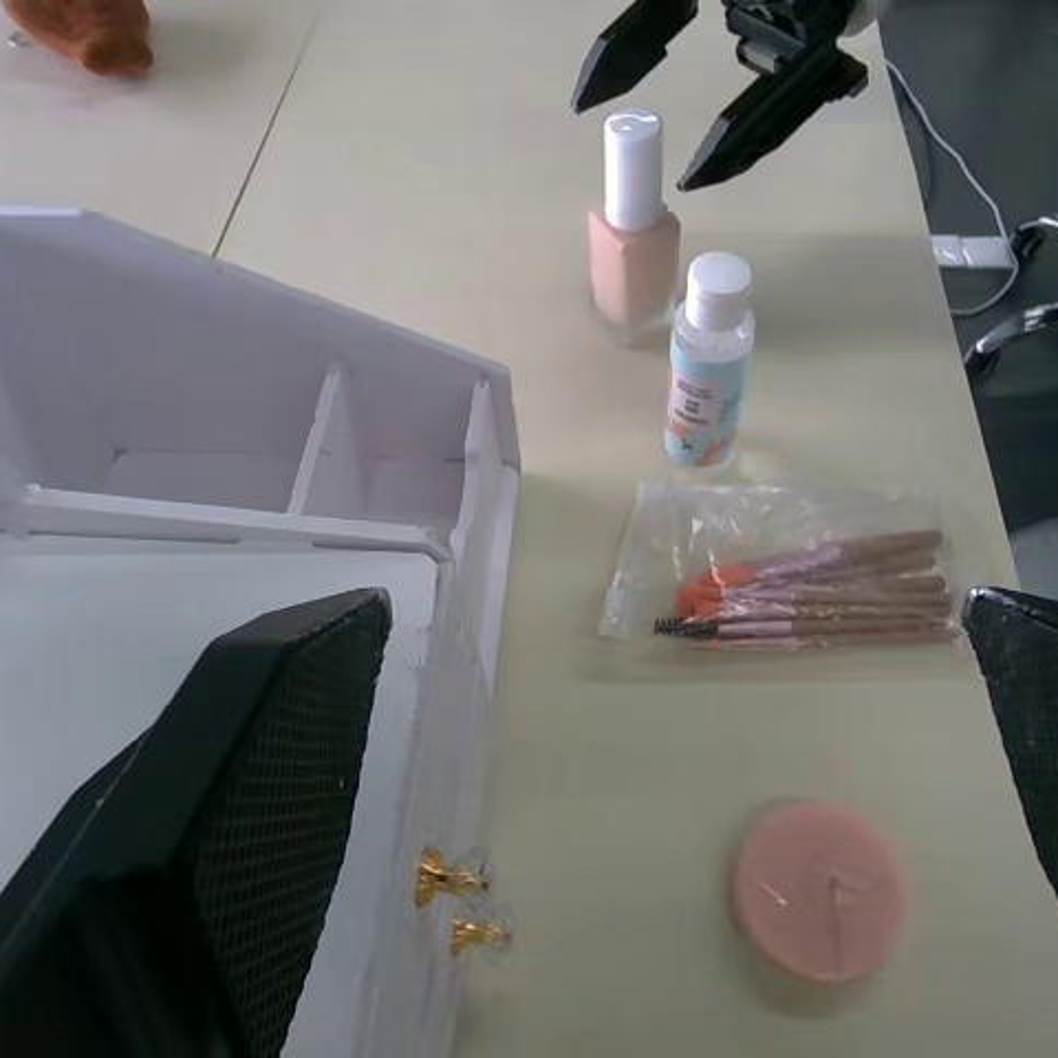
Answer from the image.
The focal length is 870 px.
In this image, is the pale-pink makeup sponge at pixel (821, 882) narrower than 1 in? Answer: No
